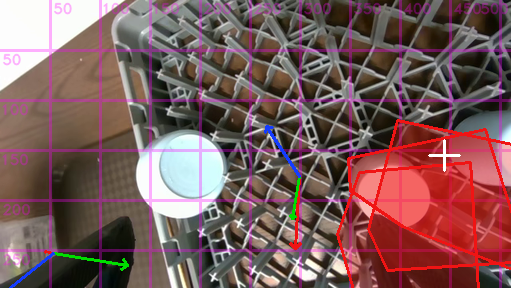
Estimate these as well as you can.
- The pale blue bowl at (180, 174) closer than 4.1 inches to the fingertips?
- nope
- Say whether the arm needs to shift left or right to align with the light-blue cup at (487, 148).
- The light-blue cup at (487, 148) is positioned to the gripper's right.
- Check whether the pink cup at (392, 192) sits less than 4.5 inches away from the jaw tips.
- nope
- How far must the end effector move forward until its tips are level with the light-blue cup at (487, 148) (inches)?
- The approach-axis offset between the TCP and the light-blue cup at (487, 148) is 4.8 inches.
